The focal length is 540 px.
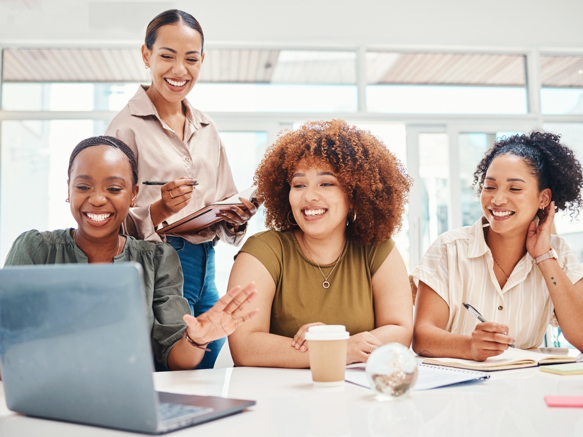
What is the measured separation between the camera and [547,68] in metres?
5.58

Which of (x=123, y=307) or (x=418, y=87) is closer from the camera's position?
(x=123, y=307)

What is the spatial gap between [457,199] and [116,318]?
4979 mm

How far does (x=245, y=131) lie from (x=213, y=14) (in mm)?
1106

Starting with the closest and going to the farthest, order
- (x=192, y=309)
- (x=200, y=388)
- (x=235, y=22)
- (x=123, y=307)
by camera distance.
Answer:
(x=123, y=307)
(x=200, y=388)
(x=192, y=309)
(x=235, y=22)

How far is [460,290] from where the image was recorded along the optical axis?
1.86 metres

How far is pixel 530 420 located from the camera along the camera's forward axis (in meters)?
0.83

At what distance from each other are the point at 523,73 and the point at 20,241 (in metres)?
5.33

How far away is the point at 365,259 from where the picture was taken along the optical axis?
1729 mm

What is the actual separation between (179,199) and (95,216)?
1.02 ft

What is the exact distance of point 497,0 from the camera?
528 centimetres

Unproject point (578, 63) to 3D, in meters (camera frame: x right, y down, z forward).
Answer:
(2.98, -1.61, 5.62)

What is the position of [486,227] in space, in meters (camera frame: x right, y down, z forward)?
(0.74, 0.03, 2.05)

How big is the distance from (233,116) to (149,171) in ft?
10.5

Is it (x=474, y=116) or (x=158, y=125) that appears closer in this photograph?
(x=158, y=125)

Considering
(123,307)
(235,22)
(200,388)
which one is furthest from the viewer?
(235,22)

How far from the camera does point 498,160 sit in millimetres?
2019

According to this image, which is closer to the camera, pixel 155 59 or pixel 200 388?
pixel 200 388

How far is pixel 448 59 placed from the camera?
537cm

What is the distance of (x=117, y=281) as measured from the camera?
0.64 meters

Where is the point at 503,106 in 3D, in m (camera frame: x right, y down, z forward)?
(2.14, -1.13, 5.46)

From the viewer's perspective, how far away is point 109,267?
646mm

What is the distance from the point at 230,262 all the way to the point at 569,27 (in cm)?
412
